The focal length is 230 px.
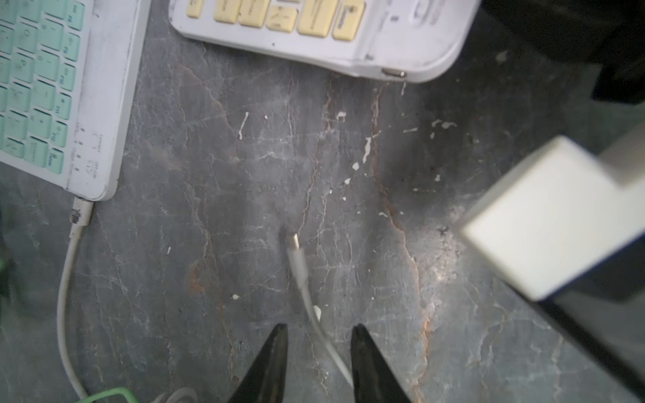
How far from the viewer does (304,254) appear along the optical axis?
0.138m

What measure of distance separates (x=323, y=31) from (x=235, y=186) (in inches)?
3.54

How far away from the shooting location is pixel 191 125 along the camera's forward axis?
13.6 cm

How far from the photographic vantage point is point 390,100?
120 mm

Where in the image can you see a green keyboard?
(42, 87)

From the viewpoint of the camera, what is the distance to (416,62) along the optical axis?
77 millimetres

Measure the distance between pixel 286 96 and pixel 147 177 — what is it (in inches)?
4.00

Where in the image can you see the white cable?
(304, 276)

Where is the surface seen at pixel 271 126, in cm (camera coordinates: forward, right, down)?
(12.9, -2.8, -4.2)

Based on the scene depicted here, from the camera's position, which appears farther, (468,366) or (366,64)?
(468,366)

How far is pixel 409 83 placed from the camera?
0.119 metres

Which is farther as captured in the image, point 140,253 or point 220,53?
point 140,253

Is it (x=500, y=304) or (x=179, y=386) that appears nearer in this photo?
(x=500, y=304)

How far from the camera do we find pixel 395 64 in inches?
3.13

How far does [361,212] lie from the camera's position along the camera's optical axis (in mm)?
130

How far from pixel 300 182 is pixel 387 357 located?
0.114 meters

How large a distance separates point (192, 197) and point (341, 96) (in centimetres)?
10.7

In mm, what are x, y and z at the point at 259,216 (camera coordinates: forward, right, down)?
(138, -37, 7)

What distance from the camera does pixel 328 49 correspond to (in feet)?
0.294
